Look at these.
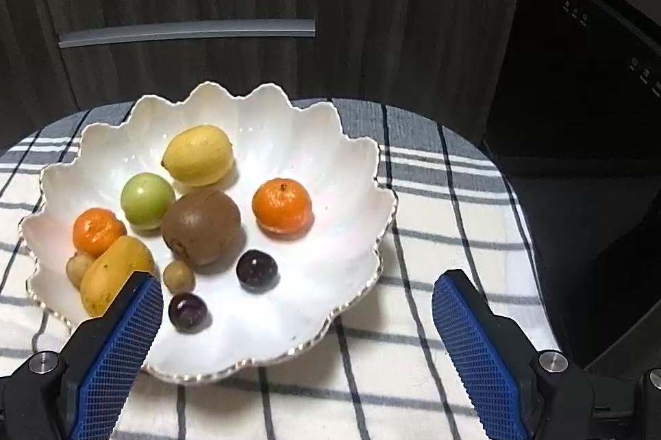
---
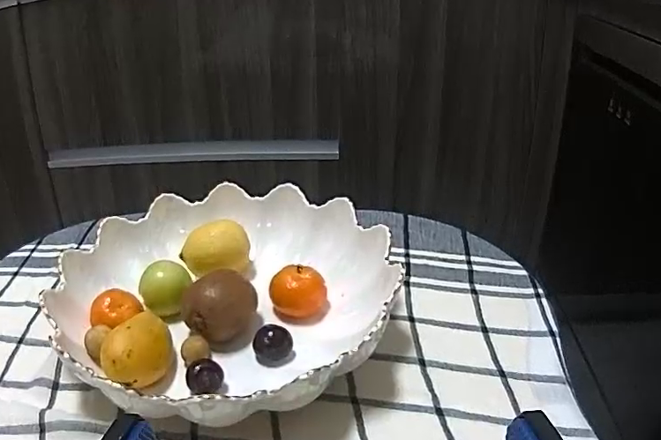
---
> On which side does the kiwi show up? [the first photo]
left
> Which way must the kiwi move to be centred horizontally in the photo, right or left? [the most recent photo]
right
